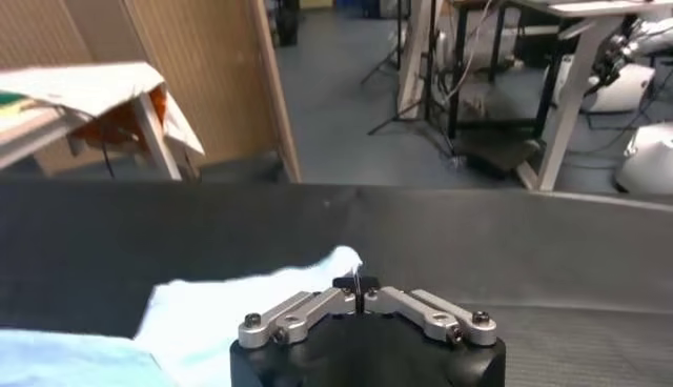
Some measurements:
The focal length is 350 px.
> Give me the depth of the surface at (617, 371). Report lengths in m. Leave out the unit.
0.20
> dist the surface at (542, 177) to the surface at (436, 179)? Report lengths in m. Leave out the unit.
0.48
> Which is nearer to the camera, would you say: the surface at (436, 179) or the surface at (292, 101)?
surface at (436, 179)
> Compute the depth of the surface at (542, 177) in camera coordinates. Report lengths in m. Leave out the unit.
1.45
